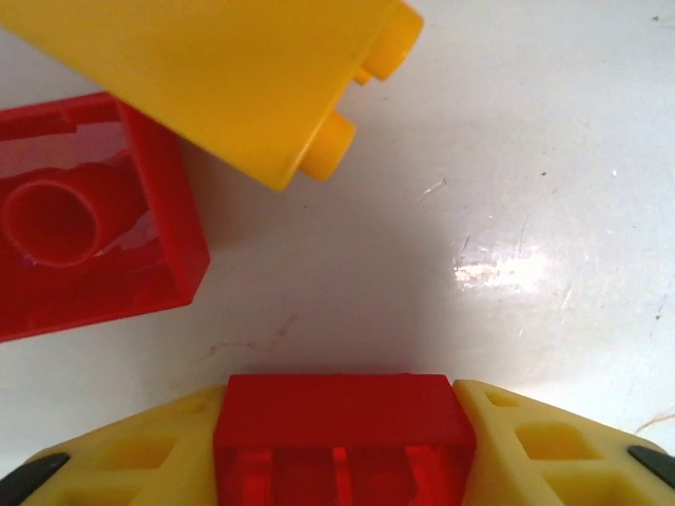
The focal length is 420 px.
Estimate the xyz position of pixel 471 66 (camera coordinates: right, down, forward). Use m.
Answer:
(0.026, -0.036, 0.080)

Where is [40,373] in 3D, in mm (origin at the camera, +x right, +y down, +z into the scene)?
(-66, 27, 91)

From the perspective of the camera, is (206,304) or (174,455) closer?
(174,455)

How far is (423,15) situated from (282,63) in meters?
0.043

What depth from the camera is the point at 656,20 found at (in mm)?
81

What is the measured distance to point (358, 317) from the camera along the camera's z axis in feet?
0.313

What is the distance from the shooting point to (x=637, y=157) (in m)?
0.090

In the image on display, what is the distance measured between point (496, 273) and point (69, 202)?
0.286 ft

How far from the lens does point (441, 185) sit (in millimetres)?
87

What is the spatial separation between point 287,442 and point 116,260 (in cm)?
4.9

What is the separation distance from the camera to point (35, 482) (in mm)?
57

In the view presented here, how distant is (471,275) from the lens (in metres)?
0.095

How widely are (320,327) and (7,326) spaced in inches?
2.29

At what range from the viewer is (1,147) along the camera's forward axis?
0.074m

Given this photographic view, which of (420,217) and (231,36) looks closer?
(231,36)

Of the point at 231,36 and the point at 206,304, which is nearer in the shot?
the point at 231,36

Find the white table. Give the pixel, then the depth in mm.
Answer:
(527, 158), 87 mm

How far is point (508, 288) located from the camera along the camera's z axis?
9.8cm
